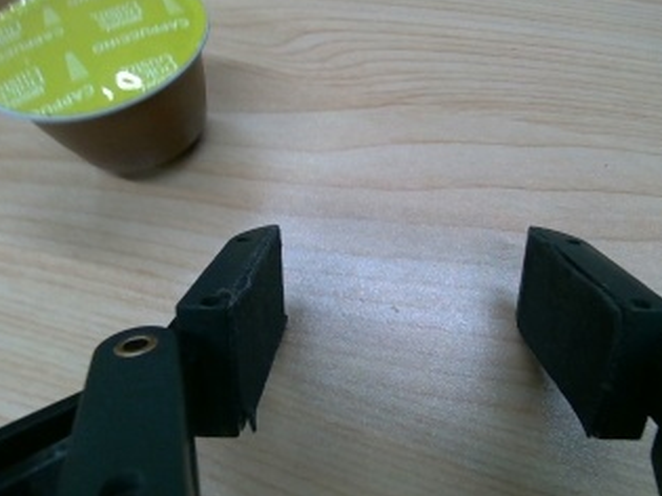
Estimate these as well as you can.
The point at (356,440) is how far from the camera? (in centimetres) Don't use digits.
Ten centimetres.
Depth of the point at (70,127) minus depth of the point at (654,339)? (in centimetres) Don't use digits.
Four centimetres.
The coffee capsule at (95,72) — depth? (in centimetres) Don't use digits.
Ten centimetres.
